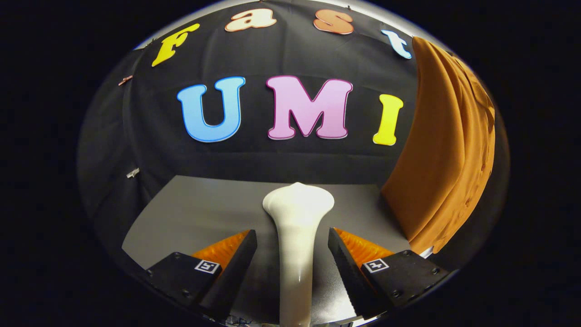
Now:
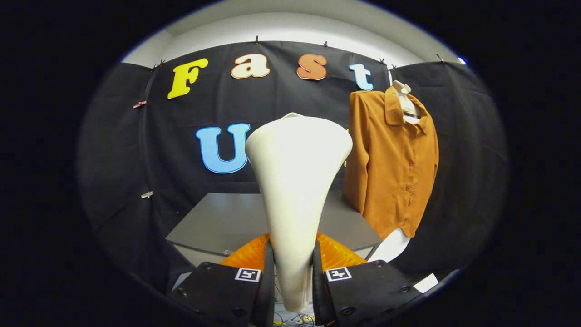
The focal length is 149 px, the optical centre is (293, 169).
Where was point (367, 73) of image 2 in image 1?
[403, 42]
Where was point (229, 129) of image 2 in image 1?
[217, 85]
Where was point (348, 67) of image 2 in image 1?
[380, 31]
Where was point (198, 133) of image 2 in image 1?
[179, 95]
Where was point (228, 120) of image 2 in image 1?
[216, 75]
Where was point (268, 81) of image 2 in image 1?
[274, 31]
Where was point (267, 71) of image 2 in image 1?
[272, 21]
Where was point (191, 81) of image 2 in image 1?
[178, 44]
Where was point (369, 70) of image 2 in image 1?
[404, 40]
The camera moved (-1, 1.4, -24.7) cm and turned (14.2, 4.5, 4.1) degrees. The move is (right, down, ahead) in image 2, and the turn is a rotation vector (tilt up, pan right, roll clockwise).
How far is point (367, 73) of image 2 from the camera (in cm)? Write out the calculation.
In image 1: (403, 42)
Lens distortion: too large to triangulate
Estimated depth ≈ 83.2 cm
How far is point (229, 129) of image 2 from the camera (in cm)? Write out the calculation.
In image 1: (217, 85)
Lens distortion: too large to triangulate
Estimated depth ≈ 76.0 cm
